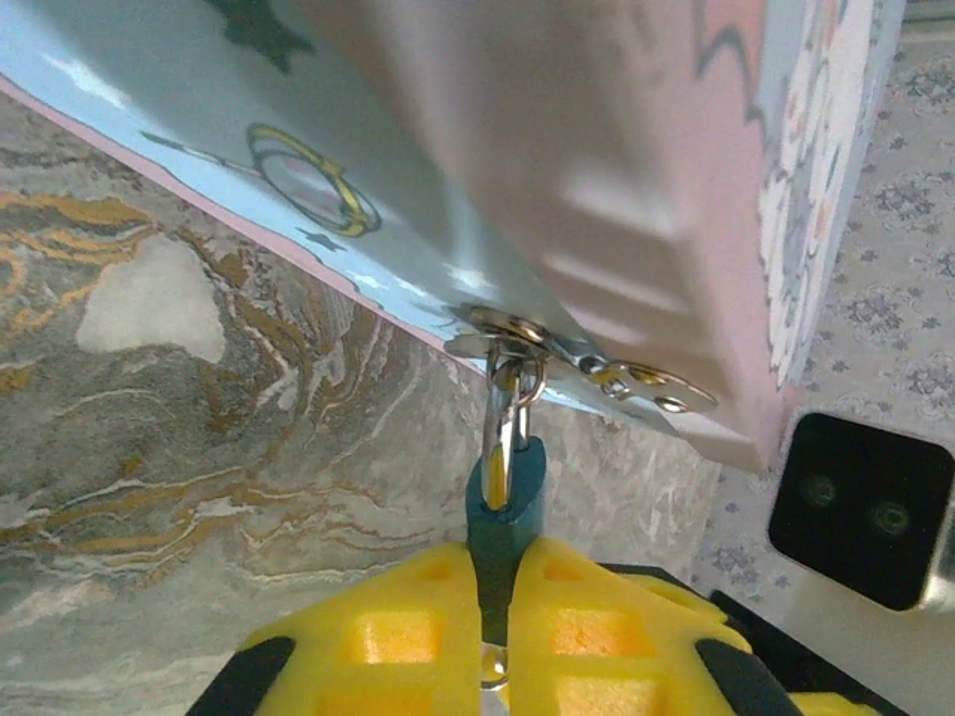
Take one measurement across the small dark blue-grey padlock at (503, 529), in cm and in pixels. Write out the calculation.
Real size ≈ 4.2 cm
Edges: (498, 645), (511, 362)
Apparent size = √((511 - 498)² + (645 - 362)²) = 283 px
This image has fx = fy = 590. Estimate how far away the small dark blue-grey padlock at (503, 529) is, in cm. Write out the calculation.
Distance from the camera = focal length · real size / apparent size = 590 · 4.2 / 283 = 8.8 cm
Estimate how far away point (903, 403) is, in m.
0.54
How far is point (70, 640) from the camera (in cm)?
8.4
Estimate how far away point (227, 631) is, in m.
0.11
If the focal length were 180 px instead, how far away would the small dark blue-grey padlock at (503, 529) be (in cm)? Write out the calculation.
Distance from the camera = focal length · real size / apparent size = 180 · 4.2 / 283 = 2.7 cm
